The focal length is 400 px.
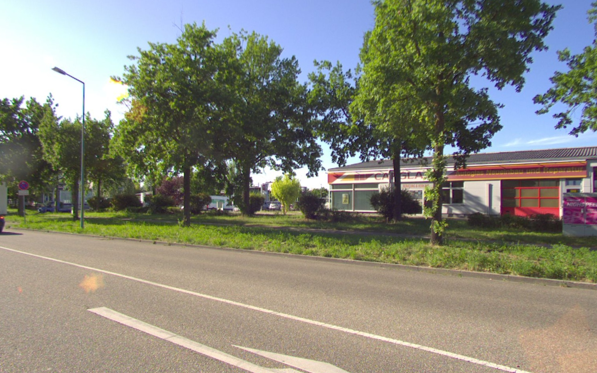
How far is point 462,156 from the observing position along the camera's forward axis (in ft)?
62.1

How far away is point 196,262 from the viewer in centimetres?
1109

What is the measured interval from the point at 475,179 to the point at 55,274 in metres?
28.3

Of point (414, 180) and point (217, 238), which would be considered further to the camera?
point (414, 180)

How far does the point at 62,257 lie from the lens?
37.8 feet

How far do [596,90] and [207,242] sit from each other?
620 inches

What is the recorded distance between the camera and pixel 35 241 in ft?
54.1

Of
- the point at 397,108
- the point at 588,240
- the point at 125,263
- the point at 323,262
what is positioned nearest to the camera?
the point at 125,263

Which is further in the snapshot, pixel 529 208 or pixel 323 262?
pixel 529 208

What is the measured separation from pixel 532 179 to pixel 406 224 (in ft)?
42.2

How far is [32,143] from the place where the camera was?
32.2 metres

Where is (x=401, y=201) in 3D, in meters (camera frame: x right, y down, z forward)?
(5.64, 0.83, 21.98)

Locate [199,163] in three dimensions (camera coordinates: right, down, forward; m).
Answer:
(-4.42, -1.00, 17.58)

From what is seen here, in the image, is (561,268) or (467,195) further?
(467,195)

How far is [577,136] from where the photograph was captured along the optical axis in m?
15.8

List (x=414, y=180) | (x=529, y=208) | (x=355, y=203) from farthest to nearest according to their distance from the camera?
(x=355, y=203) → (x=414, y=180) → (x=529, y=208)

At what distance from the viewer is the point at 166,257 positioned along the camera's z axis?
11903 mm

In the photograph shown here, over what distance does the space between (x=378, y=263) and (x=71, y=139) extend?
23938 millimetres

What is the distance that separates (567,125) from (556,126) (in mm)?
367

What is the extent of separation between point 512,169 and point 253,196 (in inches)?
733

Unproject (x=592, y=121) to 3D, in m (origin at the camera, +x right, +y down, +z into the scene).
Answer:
(11.01, -2.37, 15.30)

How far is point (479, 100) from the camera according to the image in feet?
35.5

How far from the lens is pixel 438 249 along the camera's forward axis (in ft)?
35.6
